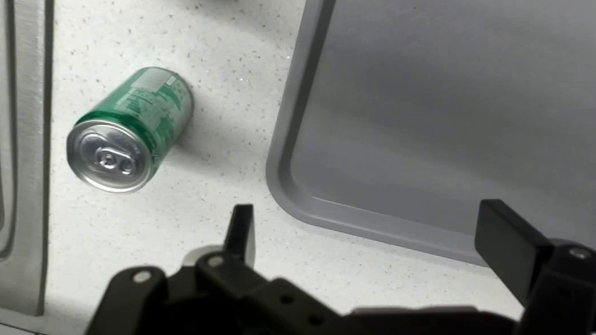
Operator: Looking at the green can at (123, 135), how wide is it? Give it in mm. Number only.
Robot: 52
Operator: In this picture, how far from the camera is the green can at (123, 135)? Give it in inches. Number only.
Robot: 9.9
